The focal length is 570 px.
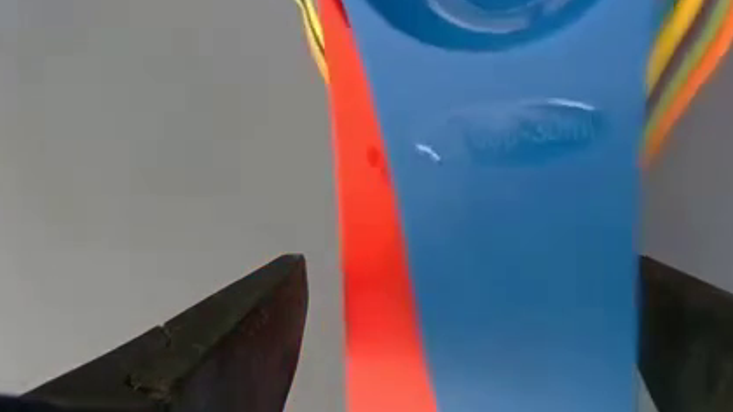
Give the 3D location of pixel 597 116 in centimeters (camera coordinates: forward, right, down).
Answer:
(8.5, 3.6, -1.4)

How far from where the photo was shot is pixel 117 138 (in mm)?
201

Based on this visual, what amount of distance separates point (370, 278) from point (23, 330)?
0.172m

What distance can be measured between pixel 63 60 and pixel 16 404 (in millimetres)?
200

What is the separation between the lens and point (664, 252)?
0.452ft

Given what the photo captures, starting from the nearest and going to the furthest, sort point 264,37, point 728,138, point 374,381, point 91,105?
point 374,381
point 728,138
point 264,37
point 91,105

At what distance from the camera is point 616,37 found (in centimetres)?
8.3

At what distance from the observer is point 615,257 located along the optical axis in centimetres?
8.9

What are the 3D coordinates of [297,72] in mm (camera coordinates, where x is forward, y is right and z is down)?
(176, -21, -41)

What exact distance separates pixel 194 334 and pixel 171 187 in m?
0.127

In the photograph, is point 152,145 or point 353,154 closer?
point 353,154

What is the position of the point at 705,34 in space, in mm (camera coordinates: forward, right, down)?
(93, 60, -30)

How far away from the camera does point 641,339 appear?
3.72 inches

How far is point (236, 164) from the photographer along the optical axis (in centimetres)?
18.4

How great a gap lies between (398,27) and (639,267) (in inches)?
2.31

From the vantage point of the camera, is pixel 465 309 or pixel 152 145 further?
pixel 152 145

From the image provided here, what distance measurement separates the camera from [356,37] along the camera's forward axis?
94 mm

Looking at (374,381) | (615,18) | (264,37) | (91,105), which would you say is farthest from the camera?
(91,105)

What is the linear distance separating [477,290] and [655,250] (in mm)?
70

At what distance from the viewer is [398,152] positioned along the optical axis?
0.093 metres

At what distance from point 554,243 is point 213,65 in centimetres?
13.6

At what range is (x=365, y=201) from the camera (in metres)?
0.097

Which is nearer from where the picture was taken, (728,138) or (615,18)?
(615,18)
